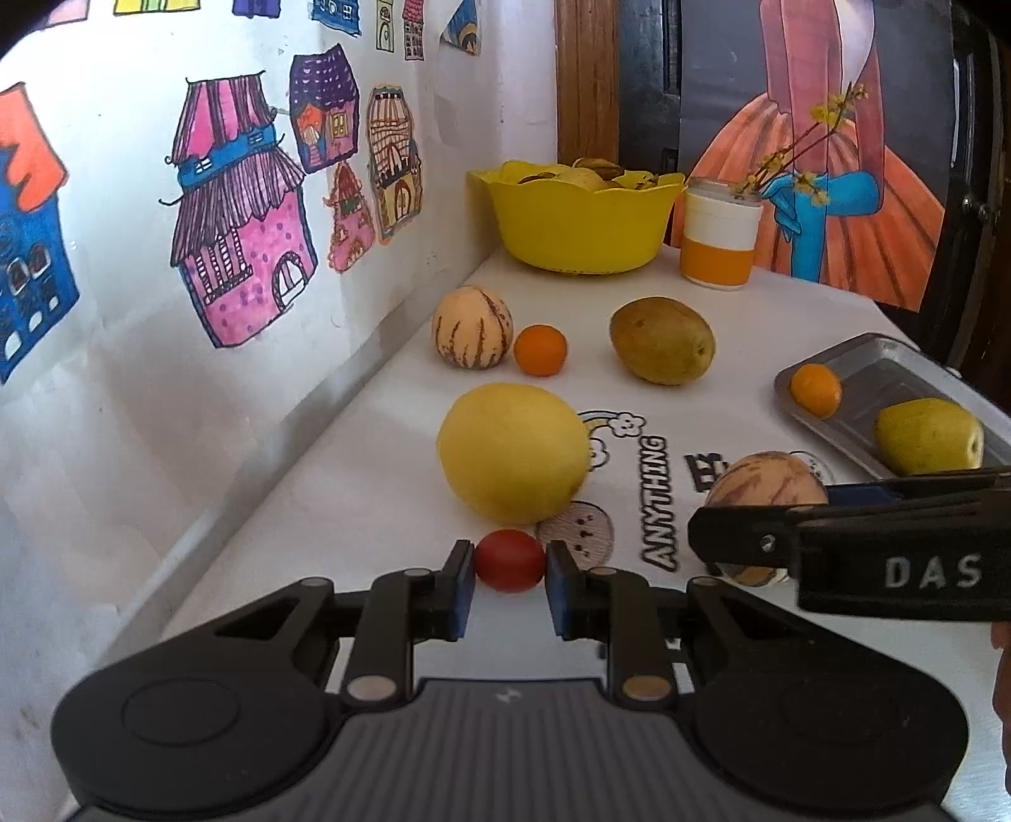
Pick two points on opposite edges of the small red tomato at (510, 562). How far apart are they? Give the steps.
Real size ≈ 2.0 cm
Endpoints: (510, 529), (510, 592)
Size in the image = 592 − 529 = 63 px
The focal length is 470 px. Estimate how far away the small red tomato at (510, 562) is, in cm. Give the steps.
Distance = focal length × real size ÷ size in the image = 470 × 2.0 ÷ 63 = 14.9 cm
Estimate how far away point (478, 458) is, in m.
0.170
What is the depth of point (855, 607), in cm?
7.1
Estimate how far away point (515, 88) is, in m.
0.453
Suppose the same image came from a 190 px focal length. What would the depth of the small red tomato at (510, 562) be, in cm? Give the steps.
Distance = focal length × real size ÷ size in the image = 190 × 2.0 ÷ 63 = 6.0 cm
